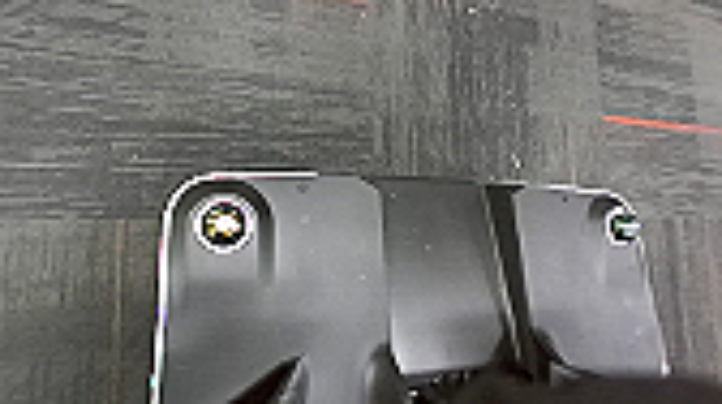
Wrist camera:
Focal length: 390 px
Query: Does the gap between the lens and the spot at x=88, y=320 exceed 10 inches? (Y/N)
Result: Y
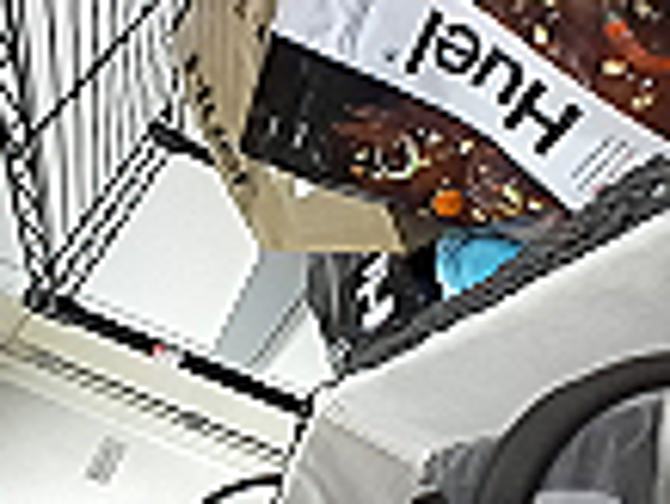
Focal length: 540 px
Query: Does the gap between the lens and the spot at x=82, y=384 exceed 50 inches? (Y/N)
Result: Y
